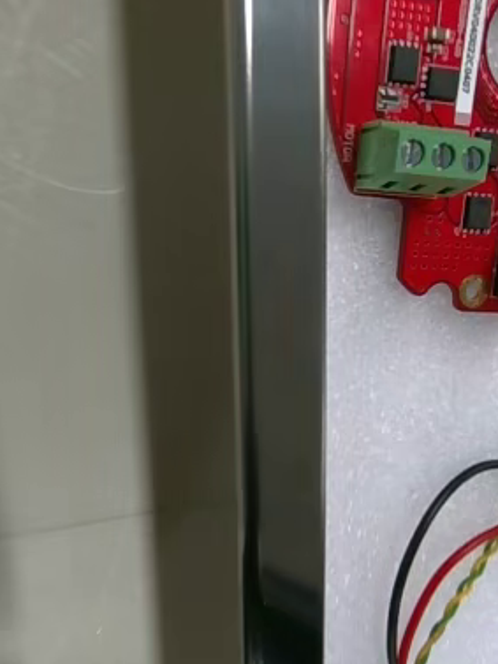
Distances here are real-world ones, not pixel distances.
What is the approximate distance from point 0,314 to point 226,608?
0.07 m

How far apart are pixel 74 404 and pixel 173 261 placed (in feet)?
0.10

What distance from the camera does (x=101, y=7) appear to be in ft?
0.35

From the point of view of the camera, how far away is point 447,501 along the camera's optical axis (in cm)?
15.5

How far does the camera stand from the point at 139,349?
11.7 centimetres

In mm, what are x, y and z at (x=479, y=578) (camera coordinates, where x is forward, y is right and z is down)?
(164, 55, 59)

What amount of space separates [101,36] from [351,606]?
121mm

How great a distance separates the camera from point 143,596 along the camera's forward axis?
0.12 metres

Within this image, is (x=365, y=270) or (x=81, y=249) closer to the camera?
(x=81, y=249)

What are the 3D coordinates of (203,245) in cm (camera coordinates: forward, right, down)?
(11.9, -0.8, -1.4)

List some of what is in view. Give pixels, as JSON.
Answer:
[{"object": "tray", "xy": [280, 168]}]

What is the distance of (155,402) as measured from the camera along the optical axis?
120mm

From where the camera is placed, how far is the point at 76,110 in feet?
0.35

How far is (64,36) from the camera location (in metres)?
0.10

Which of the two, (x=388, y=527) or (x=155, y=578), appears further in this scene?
(x=388, y=527)

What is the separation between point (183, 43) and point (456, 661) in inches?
5.90

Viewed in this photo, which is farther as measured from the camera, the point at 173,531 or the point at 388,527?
the point at 388,527

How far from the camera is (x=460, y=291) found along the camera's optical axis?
14.3 centimetres
